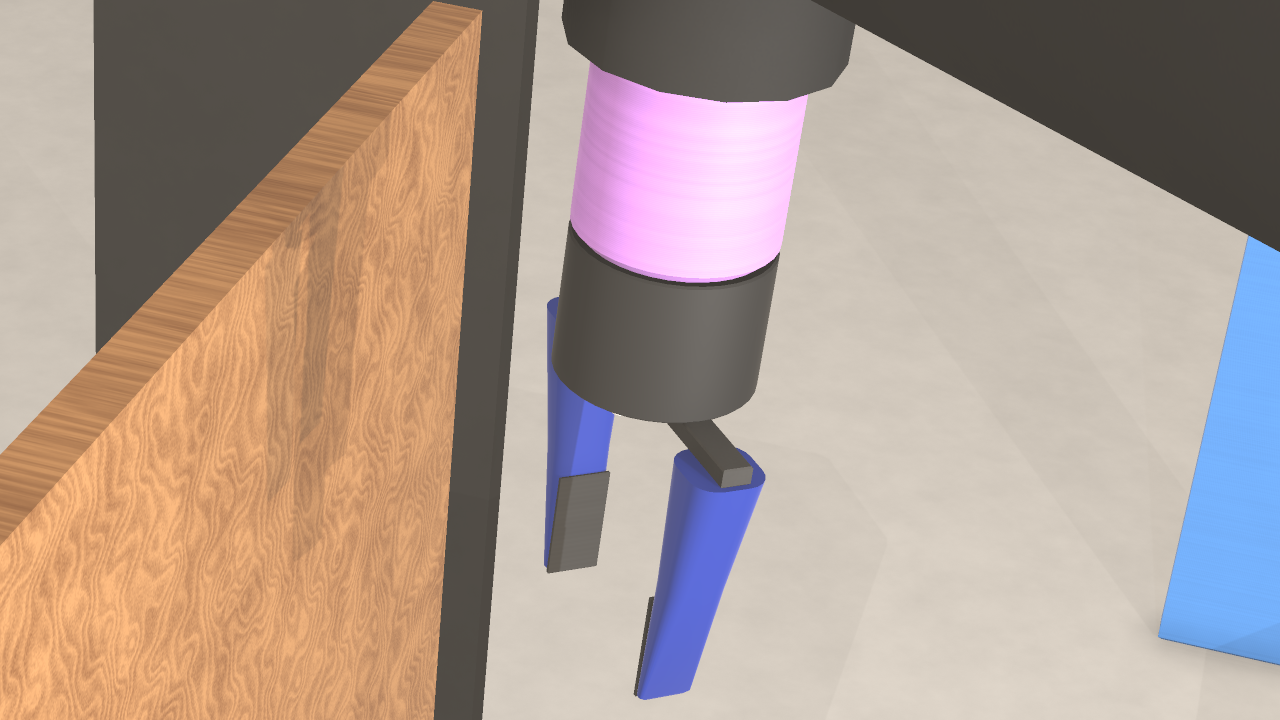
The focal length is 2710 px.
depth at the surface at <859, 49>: 3.81 metres
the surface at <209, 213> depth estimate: 2.12 metres
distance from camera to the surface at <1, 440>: 2.71 metres
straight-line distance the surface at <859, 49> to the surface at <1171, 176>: 3.47 metres
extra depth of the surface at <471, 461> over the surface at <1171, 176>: 1.78 metres
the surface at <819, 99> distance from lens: 3.65 metres
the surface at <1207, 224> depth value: 3.42 metres
